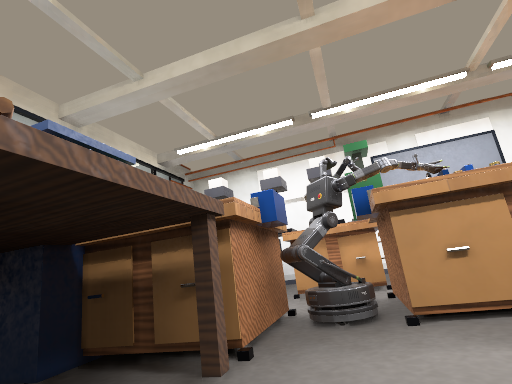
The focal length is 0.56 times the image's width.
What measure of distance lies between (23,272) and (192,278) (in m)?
1.087

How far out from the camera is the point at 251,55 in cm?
369.8

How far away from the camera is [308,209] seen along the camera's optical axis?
2.533 metres

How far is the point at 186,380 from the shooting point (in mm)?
1381

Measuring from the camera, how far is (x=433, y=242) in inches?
74.46

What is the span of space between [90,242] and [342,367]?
5.703 ft

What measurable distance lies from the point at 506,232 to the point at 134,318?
2.371 m

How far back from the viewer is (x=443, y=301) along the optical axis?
181.2cm

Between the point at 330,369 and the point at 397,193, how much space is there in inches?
47.13

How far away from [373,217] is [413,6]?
246.6cm

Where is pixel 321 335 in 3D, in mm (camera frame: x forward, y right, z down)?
(1872, 419, 917)

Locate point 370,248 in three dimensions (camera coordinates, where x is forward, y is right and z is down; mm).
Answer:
(3793, 1483, 732)

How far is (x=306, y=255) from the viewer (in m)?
2.091

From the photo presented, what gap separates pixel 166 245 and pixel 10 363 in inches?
44.10

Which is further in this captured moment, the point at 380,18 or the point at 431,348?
the point at 380,18

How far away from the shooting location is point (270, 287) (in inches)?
91.44

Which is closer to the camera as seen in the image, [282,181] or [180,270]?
[180,270]

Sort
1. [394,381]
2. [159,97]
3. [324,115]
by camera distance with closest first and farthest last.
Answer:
[394,381] → [159,97] → [324,115]

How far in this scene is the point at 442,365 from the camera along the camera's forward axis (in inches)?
45.98

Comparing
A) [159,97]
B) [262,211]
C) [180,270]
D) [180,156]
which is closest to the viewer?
[180,270]

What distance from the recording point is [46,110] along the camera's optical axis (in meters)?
4.330

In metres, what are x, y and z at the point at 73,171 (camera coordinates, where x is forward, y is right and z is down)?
(0.789, -0.491, -0.055)
